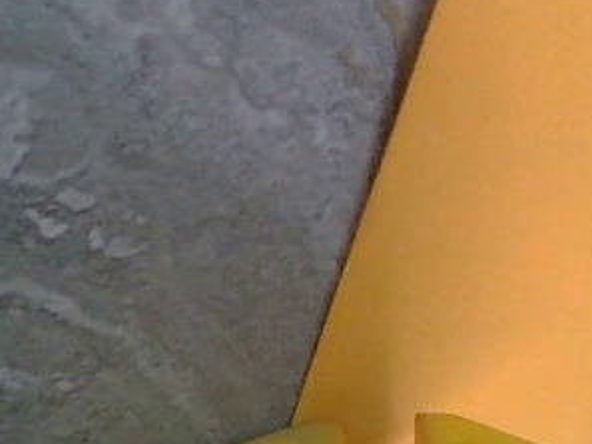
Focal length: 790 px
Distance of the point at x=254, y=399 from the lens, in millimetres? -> 84 millimetres
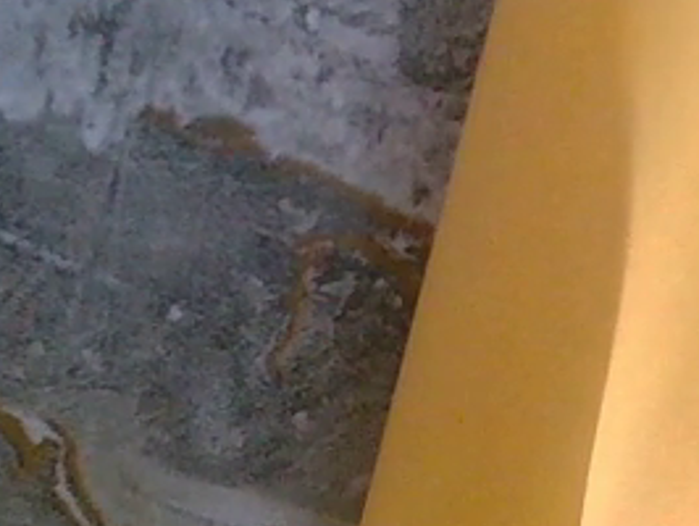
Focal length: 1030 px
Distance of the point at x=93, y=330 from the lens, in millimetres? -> 72 millimetres
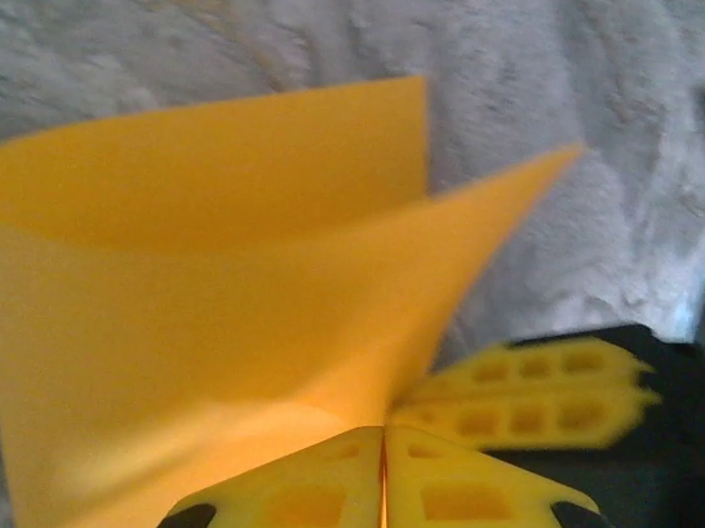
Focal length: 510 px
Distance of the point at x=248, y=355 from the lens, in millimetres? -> 103 millimetres
